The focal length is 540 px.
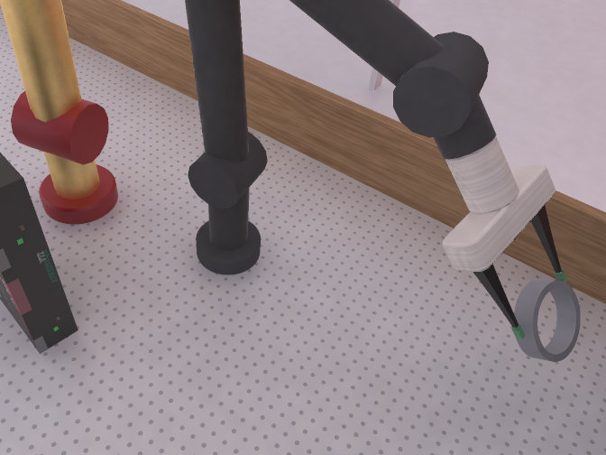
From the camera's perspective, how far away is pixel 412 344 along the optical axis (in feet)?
2.494

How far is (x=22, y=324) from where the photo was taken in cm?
67.8

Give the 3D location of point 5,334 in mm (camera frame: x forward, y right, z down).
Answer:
(704, -394, 142)

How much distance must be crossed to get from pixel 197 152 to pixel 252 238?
27.0 centimetres

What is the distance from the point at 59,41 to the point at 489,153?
0.534 m

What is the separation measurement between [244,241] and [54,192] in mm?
319

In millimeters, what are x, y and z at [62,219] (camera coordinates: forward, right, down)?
(838, -378, -12)

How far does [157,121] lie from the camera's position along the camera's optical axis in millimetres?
1057

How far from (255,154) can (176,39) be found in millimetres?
470

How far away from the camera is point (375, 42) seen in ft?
1.687

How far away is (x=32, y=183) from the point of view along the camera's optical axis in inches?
35.59

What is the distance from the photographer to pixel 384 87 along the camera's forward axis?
2.593 metres

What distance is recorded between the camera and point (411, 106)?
0.535 meters

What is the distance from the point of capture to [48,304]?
65.0 cm

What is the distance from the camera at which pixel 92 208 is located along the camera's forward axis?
0.837 meters

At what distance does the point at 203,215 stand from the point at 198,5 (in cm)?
40.7

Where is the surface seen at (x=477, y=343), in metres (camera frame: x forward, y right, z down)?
(0.773, 0.245, 0.163)

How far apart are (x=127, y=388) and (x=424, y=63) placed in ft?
1.678
